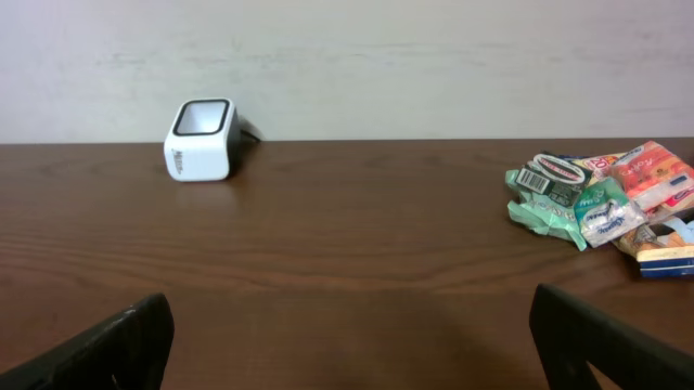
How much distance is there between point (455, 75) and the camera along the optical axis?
0.560m

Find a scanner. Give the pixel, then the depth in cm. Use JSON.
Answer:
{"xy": [201, 138], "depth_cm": 47.9}

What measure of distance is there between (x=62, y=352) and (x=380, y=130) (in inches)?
22.63

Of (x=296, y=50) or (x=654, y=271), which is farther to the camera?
(x=296, y=50)

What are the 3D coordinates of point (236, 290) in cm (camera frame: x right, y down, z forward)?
(-10.0, 9.1, 32.9)

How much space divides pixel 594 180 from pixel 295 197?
36.6cm

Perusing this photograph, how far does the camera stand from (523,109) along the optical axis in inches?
23.21

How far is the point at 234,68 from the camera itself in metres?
0.563

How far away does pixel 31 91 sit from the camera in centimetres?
60.3

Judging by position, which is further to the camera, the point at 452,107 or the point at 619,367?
the point at 452,107

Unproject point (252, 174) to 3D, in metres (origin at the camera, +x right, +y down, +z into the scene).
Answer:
(-0.135, -0.027, 0.520)

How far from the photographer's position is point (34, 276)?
352 millimetres

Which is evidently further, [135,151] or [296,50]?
[135,151]

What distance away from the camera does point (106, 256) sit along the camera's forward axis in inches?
14.77

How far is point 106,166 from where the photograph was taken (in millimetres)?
561

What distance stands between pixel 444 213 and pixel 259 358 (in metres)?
0.262

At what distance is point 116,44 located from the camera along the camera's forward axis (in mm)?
554

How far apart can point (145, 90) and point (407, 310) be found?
1.824ft
